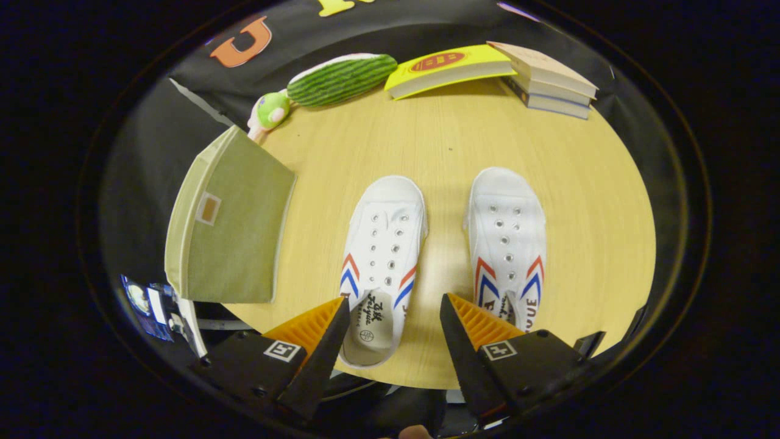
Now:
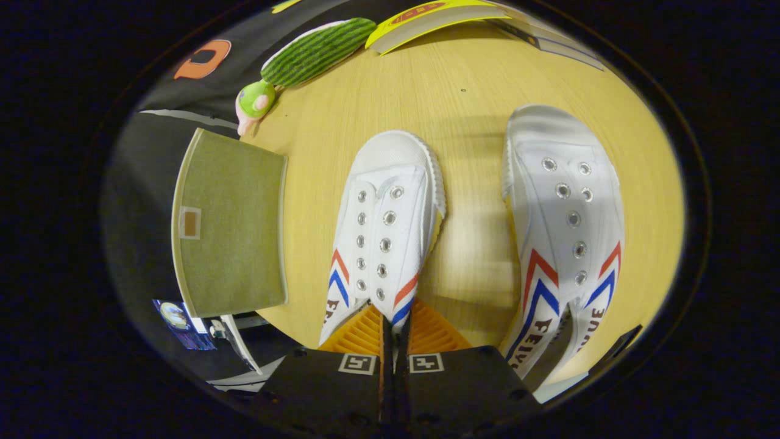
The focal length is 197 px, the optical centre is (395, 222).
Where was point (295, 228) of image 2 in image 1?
[296, 236]
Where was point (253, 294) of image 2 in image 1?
[247, 287]
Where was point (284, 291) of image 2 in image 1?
[272, 291]
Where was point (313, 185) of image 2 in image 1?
[320, 203]
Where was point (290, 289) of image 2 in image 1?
[280, 290]
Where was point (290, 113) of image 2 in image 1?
[303, 133]
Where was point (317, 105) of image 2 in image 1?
[331, 134]
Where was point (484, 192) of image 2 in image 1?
[452, 224]
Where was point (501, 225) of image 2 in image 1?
[461, 247]
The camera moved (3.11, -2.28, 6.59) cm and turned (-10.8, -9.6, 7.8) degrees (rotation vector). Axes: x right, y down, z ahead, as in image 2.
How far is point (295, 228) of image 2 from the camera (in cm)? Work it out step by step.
Same point in image 1: (296, 236)
Lens distortion: too large to triangulate
Estimated depth ≈ 25.5 cm
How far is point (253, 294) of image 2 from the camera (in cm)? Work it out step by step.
Same point in image 1: (247, 287)
Lens distortion: too large to triangulate
Estimated depth ≈ 20.4 cm
